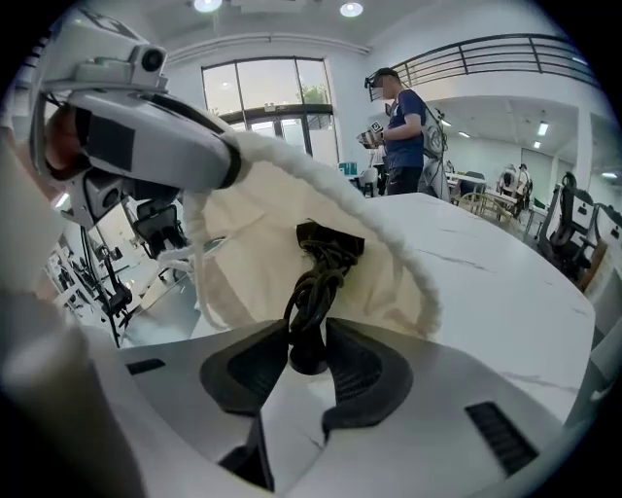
Give me the range from the camera to pixel column 296, row 142.

3.71 m

By what amount is pixel column 282, row 116 deeper than pixel column 377, row 178?

1.46 m

Compare pixel column 369, row 115 with pixel column 171, row 223: which one is closer to the camera?

Pixel column 171, row 223

please estimate depth for pixel column 428, row 262

0.21 m

